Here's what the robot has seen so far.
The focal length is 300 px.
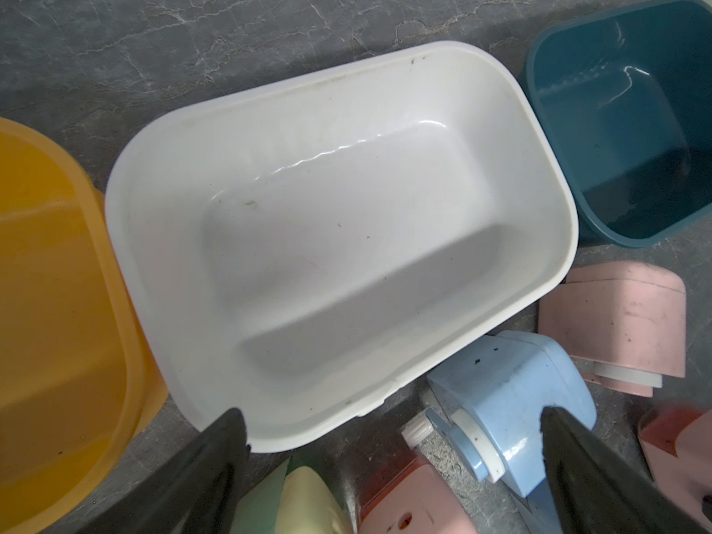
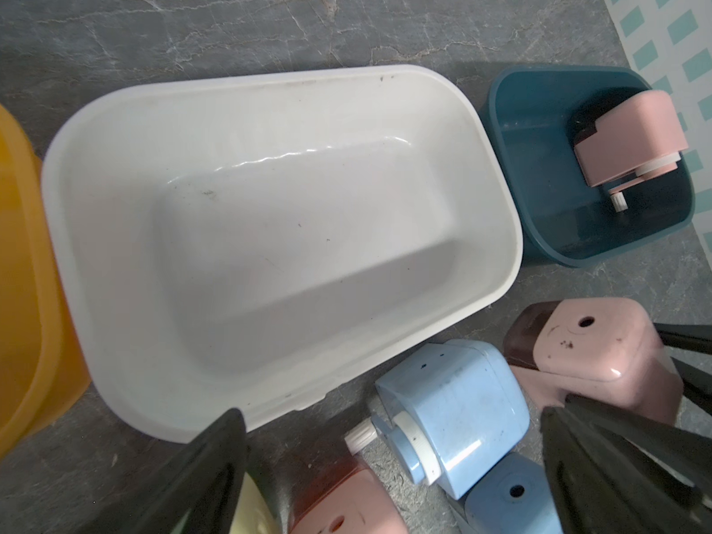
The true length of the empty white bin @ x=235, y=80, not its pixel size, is twenty-four centimetres.
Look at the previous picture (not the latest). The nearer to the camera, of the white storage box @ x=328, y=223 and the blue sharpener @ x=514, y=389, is the blue sharpener.
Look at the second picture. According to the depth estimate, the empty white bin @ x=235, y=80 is sixteen centimetres from the camera.
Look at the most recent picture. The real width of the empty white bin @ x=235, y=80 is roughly sixteen centimetres.
